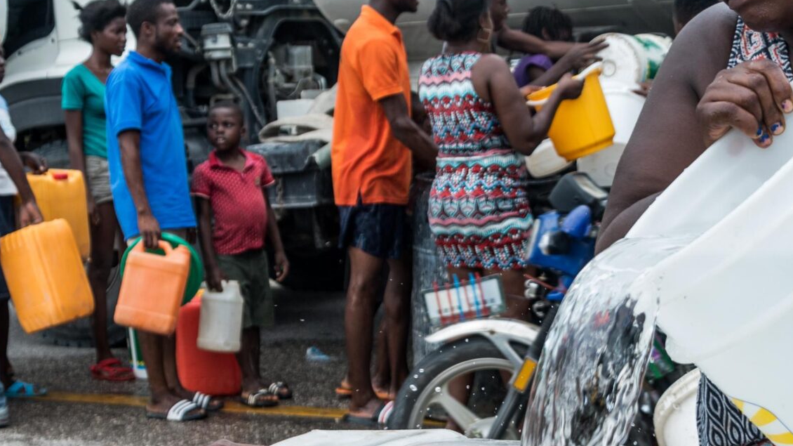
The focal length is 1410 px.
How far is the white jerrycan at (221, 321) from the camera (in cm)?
629.3
